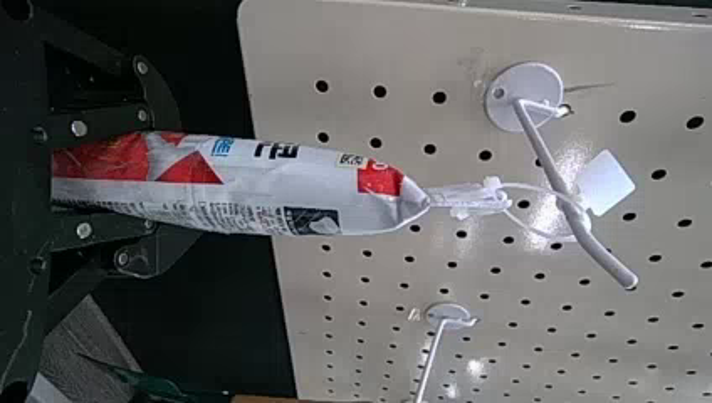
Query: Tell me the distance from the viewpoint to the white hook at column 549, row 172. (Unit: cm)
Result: 12.4 cm
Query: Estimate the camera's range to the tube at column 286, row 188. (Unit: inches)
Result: 3.7 in
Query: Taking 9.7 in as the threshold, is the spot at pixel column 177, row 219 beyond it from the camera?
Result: no
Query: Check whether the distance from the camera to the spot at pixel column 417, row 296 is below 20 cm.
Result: no
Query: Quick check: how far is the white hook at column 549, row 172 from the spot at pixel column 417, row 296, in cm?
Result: 17.2 cm
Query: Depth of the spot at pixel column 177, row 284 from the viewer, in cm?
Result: 35.4 cm
